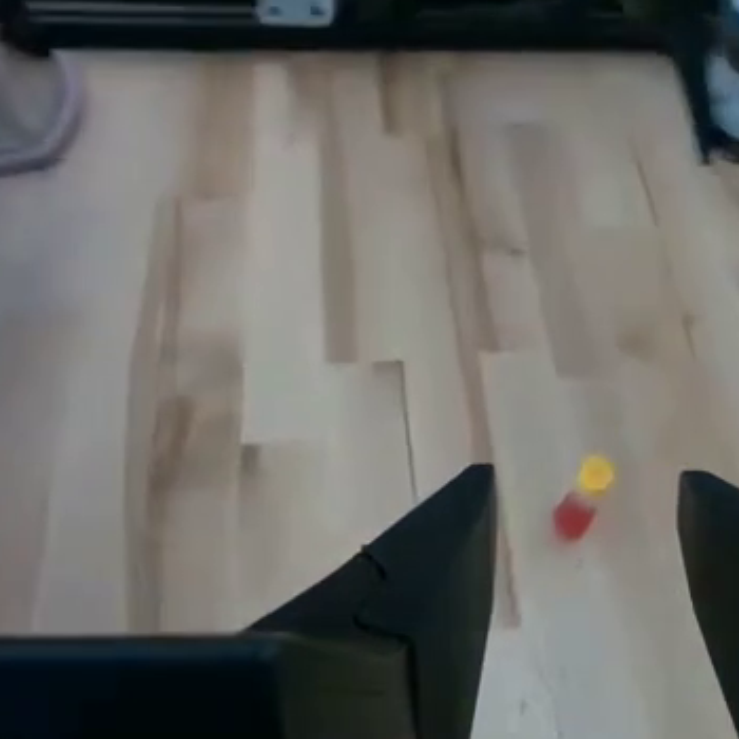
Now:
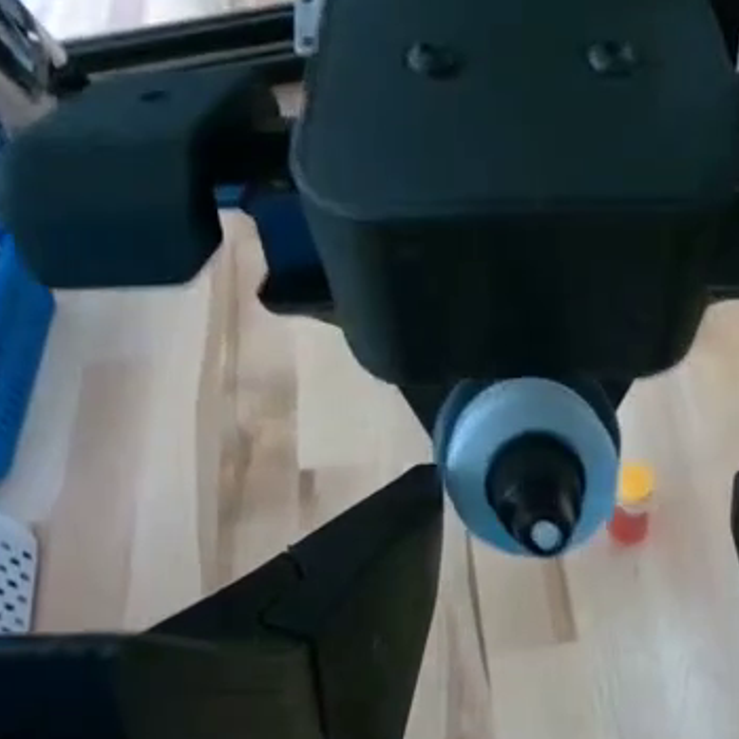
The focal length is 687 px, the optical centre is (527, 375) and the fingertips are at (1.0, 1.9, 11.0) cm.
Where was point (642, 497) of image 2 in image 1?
[599, 492]
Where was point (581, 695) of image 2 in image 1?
[524, 681]
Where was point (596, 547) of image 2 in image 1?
[541, 538]
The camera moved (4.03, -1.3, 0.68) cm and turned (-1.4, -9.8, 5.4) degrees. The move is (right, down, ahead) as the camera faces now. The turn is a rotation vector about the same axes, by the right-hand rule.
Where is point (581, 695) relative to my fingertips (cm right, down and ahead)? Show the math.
Match in image 1: (524, 681)
Lens distortion: small
Corrected for the turn = (524, 681) rotated by (1.4, 9.8, -5.4) degrees = (670, 660)
Parallax in x = 670 - 581 = 89 px
Pixels from centre = 670 - 527 = 143 px
Depth = (focal length * move right - pixels from centre * move ahead) / parallax = (687 * 4.03 - 143 * 0.68) / 89 = (2768.61 - 97.24) / 89 = 2671.37 / 89 = 30.0 cm
Right of the camera = (x - centre x) * depth / focal length = (581 - 527) * 30.0 / 687 = 2.4 cm
Down from the camera = (y - centre y) * depth / focal length = (695 - 375) * 30.0 / 687 = 14.0 cm
From the fingertips = (right, down, depth) - fingertips = (2.4, 14.0, 30.0) - (1.0, 1.9, 11.0) = (1.4, 12.1, 19.0) cm
Between the fingers? no
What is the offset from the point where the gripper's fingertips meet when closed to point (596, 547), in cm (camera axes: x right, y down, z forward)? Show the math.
Match in image 1: (541, 538)
Lens distortion: small
Corrected for the turn = (541, 538) rotated by (1.4, 9.8, -5.4) degrees = (674, 516)
Parallax in x = 674 - 596 = 78 px
Pixels from centre = 674 - 527 = 147 px
Depth = (focal length * move right - pixels from centre * move ahead) / parallax = (687 * 4.03 - 147 * 0.68) / 78 = (2768.61 - 99.96) / 78 = 2668.65 / 78 = 34.2 cm
Right of the camera = (x - centre x) * depth / focal length = (596 - 527) * 34.2 / 687 = 3.4 cm
Down from the camera = (y - centre y) * depth / focal length = (547 - 375) * 34.2 / 687 = 8.6 cm
From the fingertips = (right, down, depth) - fingertips = (3.4, 8.6, 34.2) - (1.0, 1.9, 11.0) = (2.4, 6.7, 23.2) cm
Between the fingers? no
